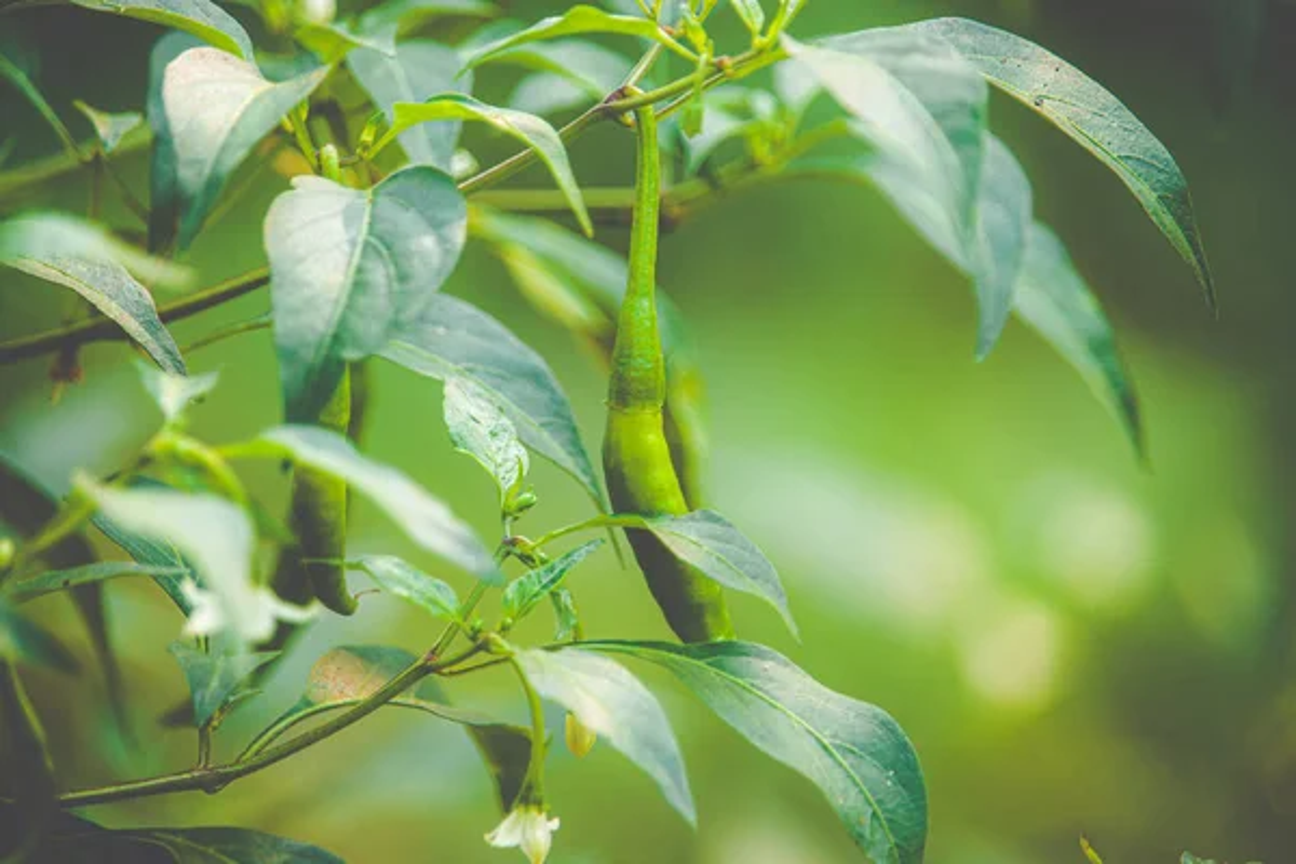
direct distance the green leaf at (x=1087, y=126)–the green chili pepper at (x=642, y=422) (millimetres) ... 95
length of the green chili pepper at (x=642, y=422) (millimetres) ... 97
